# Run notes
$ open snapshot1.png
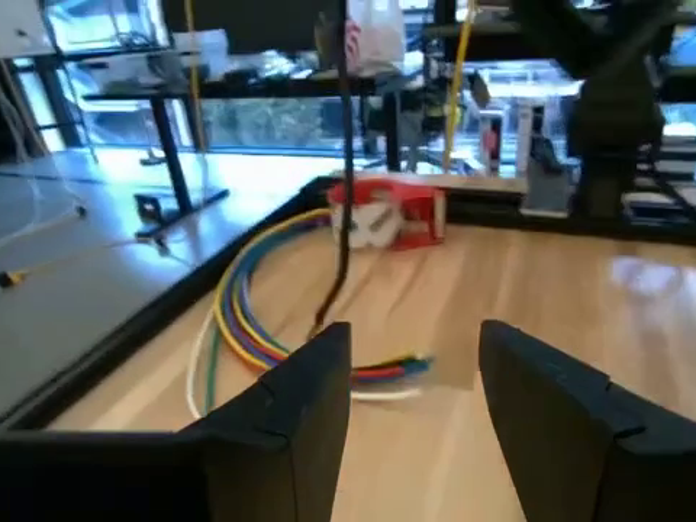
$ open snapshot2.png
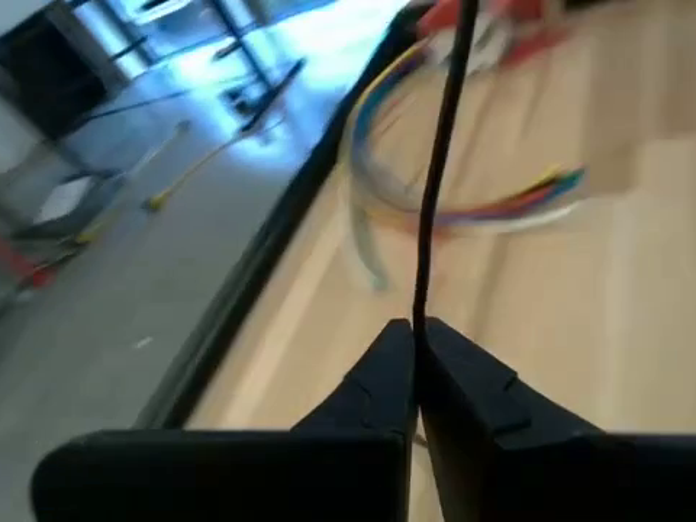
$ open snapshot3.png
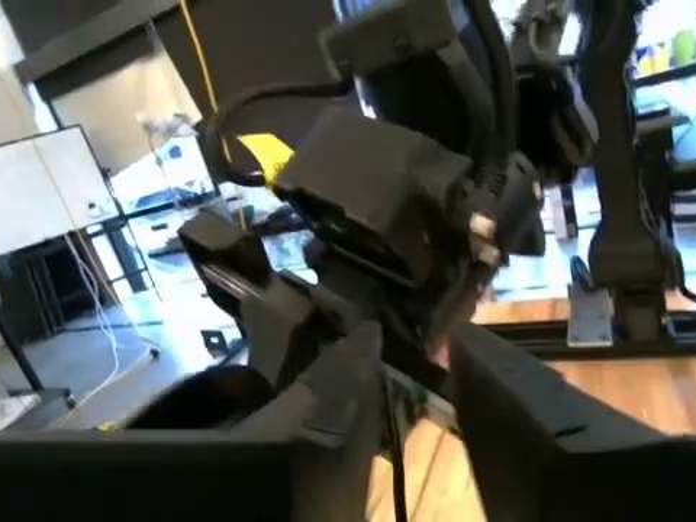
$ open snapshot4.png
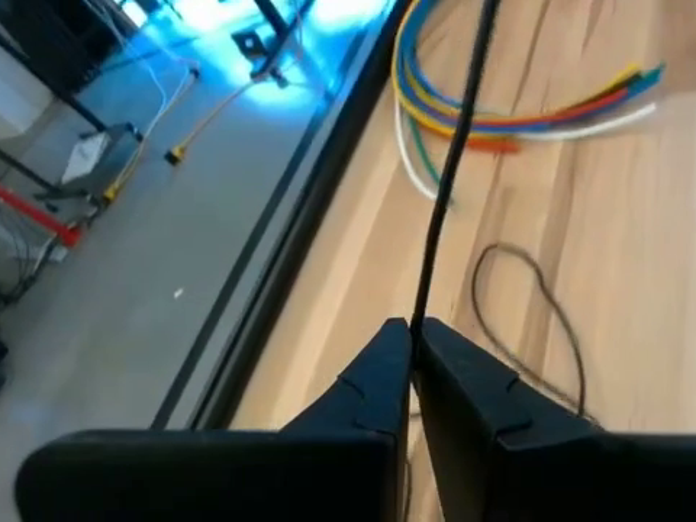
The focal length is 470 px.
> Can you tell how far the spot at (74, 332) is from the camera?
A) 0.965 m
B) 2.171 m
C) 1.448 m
B)
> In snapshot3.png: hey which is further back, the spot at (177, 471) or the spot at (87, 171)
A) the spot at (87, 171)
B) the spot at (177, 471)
A)
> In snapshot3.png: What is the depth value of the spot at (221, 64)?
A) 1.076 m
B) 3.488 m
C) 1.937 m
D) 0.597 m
B)
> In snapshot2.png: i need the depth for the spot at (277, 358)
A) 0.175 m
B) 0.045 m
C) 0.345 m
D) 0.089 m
C)
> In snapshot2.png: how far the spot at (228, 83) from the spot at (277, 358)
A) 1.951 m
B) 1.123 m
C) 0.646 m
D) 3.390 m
D)
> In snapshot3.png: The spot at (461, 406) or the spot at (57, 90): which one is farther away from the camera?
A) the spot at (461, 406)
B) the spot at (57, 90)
B)
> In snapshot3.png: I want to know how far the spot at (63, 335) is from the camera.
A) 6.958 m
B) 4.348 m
B)
